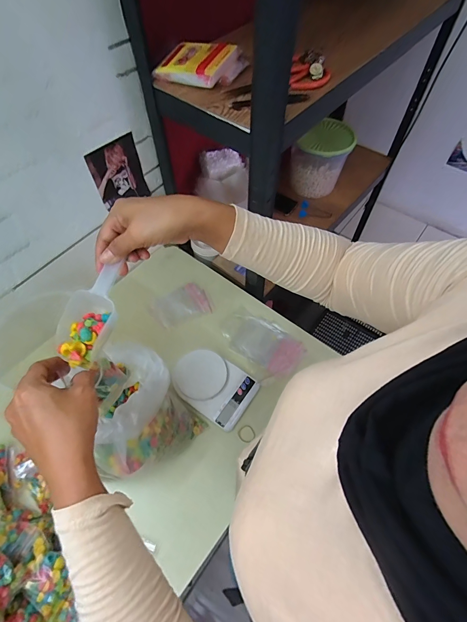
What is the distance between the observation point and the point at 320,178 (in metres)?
1.089

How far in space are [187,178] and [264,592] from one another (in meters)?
0.987

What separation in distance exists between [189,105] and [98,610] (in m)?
0.671

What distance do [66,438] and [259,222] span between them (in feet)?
0.969

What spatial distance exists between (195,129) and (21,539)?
78.4 centimetres

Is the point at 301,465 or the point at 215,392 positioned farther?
the point at 215,392

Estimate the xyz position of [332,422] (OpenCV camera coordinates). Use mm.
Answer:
(84, 94, 271)

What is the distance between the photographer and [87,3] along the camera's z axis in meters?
0.473

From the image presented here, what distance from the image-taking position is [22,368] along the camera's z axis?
656mm

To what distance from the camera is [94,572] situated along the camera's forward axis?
26.1cm

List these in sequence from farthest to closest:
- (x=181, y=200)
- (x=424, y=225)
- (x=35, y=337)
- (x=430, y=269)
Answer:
(x=424, y=225) > (x=35, y=337) > (x=181, y=200) > (x=430, y=269)

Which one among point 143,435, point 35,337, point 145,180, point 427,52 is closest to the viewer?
point 143,435

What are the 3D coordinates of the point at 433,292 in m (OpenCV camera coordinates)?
(0.172, -0.016, 0.275)

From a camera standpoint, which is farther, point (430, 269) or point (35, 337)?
point (35, 337)

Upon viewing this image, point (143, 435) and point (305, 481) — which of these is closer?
point (305, 481)

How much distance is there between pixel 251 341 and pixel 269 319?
0.082 meters

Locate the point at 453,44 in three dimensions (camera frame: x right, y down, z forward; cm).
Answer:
(72.1, -87.2, 104.6)

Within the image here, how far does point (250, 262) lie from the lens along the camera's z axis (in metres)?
0.398

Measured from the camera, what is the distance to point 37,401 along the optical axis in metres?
0.296

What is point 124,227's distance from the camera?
13.80 inches

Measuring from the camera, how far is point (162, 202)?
327 mm

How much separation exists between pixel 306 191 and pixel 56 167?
32.53 inches

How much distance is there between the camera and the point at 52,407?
11.62 inches
